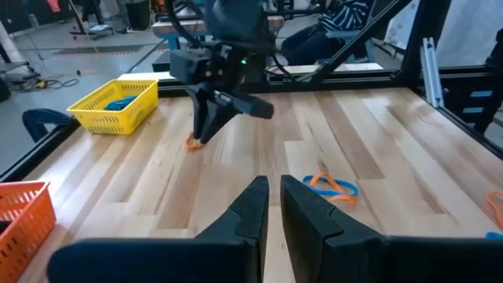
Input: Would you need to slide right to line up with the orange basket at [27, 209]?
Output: no
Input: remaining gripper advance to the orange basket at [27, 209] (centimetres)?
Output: 12.6
